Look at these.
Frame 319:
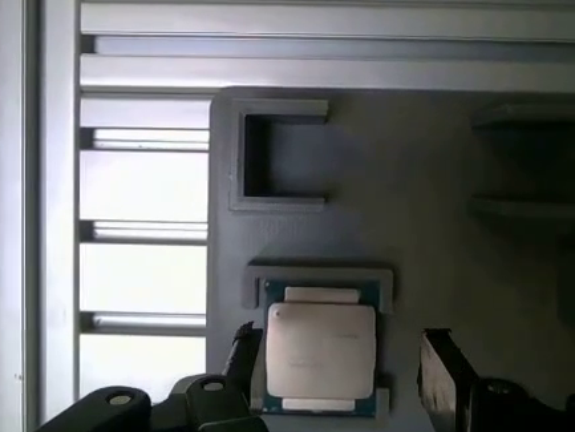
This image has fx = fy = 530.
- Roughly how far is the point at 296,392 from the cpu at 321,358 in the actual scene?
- 0.7 in
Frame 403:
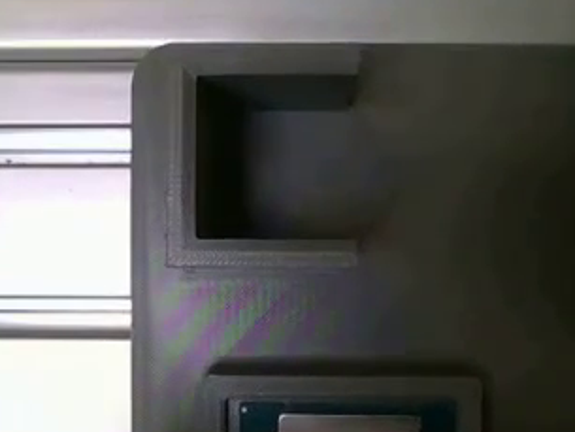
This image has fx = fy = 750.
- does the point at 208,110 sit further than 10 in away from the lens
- No
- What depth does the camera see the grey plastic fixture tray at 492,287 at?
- 6.4 in
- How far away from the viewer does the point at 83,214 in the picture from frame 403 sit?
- 6.8 in
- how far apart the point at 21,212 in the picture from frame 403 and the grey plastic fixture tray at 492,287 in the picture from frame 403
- 4.3 in
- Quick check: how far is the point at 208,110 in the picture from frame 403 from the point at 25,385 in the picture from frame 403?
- 3.2 in
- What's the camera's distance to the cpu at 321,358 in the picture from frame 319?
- 8.1 in
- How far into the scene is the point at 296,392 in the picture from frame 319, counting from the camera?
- 8.2 in
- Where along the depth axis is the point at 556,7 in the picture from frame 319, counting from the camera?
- 8.2 in
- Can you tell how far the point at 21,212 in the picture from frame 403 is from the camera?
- 6.8 in
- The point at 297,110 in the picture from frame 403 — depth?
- 6.5 in
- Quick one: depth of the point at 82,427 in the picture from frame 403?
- 6.7 in
